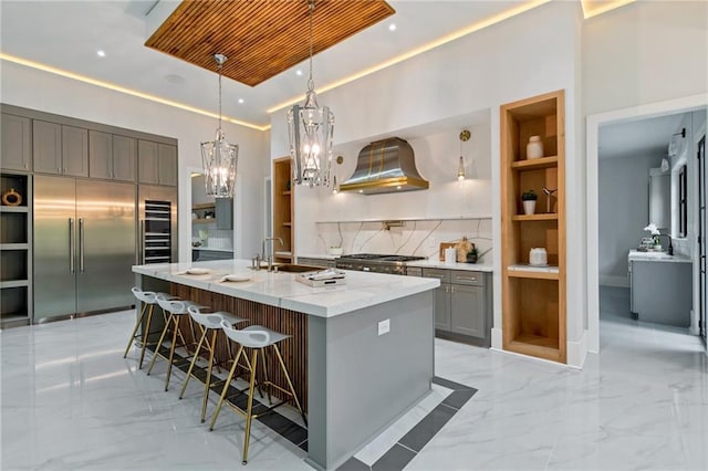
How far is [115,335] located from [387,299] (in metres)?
3.94

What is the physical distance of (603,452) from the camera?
2.10 meters

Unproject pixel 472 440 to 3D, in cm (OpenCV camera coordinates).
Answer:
(73, 127, 223)

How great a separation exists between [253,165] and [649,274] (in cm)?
706

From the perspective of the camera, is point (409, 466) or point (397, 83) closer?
point (409, 466)

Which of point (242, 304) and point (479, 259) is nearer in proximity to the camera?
point (242, 304)

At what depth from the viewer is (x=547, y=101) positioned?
357 cm

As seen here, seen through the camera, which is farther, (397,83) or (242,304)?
(397,83)

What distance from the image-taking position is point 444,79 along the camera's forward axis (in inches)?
167

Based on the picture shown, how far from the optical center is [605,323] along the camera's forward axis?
4945 mm

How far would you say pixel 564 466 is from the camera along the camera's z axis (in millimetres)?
1984

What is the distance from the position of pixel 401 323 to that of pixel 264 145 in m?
6.29

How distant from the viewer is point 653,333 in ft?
14.5

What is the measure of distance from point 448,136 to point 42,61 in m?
5.48

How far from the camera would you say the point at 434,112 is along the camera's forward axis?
4328 millimetres

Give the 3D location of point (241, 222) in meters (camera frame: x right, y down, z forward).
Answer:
(-2.31, -0.26, 7.45)

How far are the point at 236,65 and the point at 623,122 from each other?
4194 mm

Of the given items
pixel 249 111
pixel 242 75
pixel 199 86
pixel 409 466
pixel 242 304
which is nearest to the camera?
pixel 409 466

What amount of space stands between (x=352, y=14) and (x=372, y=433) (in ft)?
11.0

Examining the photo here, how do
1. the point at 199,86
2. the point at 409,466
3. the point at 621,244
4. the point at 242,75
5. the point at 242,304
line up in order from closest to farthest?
the point at 409,466 < the point at 242,304 < the point at 242,75 < the point at 199,86 < the point at 621,244

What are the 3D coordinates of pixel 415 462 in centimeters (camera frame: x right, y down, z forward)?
(34, 127, 203)

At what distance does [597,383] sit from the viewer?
3.04m

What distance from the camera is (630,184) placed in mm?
7953
